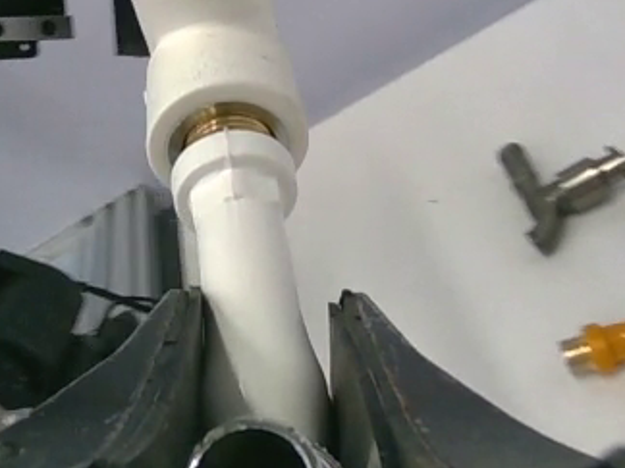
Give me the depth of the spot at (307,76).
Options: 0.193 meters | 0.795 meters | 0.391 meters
0.795 meters
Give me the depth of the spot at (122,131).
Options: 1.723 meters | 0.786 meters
0.786 meters
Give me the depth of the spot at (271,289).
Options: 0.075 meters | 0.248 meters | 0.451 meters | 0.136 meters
0.136 meters
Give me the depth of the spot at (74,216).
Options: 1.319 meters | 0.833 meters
0.833 meters
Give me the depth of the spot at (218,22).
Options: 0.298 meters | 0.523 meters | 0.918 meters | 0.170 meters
0.170 meters
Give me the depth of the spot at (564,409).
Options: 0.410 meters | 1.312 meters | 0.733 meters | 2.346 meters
0.410 meters
